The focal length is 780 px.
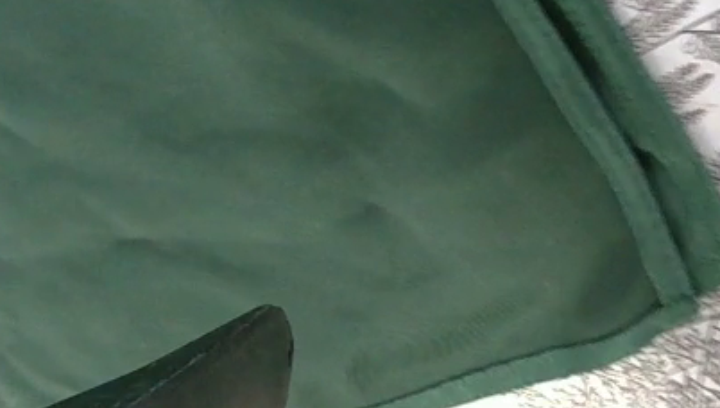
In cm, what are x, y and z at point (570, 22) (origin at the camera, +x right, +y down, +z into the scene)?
(4.3, -3.7, 15.3)

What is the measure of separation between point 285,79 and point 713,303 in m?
0.113

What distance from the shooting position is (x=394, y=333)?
0.210m

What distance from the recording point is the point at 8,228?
256mm

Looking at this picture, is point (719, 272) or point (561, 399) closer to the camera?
point (719, 272)

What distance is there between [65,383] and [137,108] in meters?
0.119

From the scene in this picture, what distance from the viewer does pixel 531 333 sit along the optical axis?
0.194 m

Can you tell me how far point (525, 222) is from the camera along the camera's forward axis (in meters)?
0.178

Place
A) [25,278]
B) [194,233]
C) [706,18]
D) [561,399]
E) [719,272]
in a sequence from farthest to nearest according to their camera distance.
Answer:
1. [25,278]
2. [194,233]
3. [561,399]
4. [719,272]
5. [706,18]

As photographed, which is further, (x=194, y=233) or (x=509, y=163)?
(x=194, y=233)

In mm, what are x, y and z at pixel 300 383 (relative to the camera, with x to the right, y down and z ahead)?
(-17, 53, 234)

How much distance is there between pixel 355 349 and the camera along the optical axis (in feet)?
0.717

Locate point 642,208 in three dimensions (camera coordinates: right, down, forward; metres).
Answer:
(0.062, 0.001, 0.163)

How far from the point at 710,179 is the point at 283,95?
3.93 inches

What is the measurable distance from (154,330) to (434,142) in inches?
4.67

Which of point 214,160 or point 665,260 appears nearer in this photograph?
point 665,260

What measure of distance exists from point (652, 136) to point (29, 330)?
0.698 feet

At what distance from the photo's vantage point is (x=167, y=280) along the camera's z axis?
0.238 m

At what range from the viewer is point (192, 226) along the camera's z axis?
0.223m

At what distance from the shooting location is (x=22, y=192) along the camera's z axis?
24.6cm

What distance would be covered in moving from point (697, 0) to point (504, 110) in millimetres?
46

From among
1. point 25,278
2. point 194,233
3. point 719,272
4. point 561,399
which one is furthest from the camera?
point 25,278

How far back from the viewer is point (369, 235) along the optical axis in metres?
0.198
